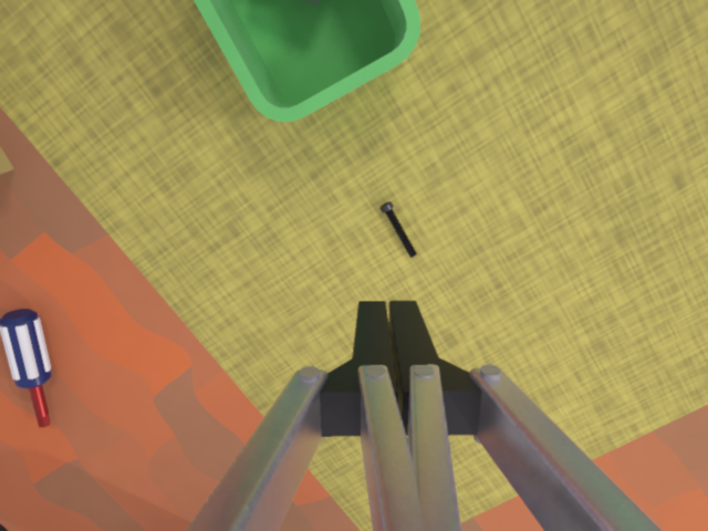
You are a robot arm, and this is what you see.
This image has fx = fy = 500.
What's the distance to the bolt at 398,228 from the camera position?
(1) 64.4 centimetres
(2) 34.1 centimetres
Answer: 2
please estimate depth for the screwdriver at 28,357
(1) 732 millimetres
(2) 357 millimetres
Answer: 2
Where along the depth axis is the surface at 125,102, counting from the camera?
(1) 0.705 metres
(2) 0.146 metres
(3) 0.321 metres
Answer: 3
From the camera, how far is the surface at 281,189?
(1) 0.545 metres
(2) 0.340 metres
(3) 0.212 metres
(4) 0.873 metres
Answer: 2
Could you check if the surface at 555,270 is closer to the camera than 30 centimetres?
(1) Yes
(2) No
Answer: 2
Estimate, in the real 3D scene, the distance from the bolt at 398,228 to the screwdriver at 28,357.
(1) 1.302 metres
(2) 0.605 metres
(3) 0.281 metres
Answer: 3
